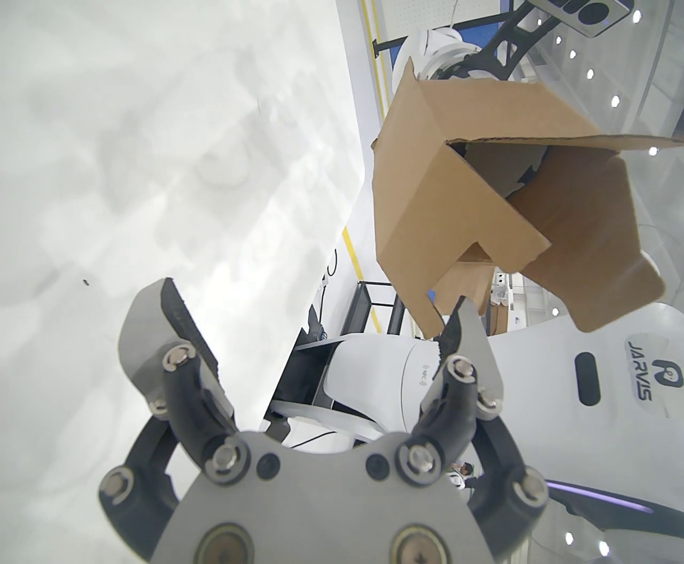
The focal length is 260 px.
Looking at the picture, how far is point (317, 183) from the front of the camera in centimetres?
45.8

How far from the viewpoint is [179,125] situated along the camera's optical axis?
0.21 metres

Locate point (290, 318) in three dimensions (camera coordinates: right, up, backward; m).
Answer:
(-0.059, -0.051, -0.414)

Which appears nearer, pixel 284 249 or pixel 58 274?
pixel 58 274

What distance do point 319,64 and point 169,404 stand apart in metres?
0.54

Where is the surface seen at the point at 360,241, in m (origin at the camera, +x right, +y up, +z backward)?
(0.307, 0.418, -2.353)

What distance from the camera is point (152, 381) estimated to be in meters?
0.08

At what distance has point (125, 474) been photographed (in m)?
0.06

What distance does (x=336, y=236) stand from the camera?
1.849ft

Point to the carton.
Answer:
(427, 203)

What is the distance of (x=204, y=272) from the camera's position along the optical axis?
25.6cm

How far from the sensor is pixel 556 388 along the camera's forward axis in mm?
315

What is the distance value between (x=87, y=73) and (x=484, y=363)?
0.28 metres

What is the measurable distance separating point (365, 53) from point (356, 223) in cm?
155.3

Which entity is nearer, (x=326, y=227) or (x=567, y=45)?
(x=326, y=227)

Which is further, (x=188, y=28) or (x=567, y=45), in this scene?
(x=567, y=45)

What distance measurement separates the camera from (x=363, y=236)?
7.934ft

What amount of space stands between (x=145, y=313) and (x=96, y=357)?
13.4 cm
